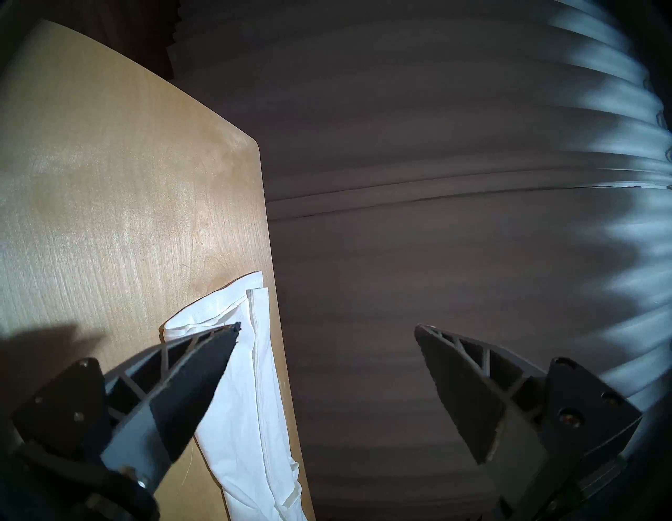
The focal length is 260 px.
### What's the depth of the shirt at x=254, y=400 in this frame? Roughly is fine.
15 inches

### Which is nearest the camera out of the surface at x=224, y=315 and the surface at x=299, y=261?
The surface at x=224, y=315

### How far from the surface at x=272, y=97 is the shirt at x=254, y=400? Roughly is fine.
43 inches

### Give the depth of the surface at x=539, y=59 relative to the camera. Roughly is fine.
32 inches

### the depth at the surface at x=324, y=72? Roughly is fine.
38 inches

### Depth of the surface at x=293, y=117 from the viewer? Roughly is fine.
39 inches

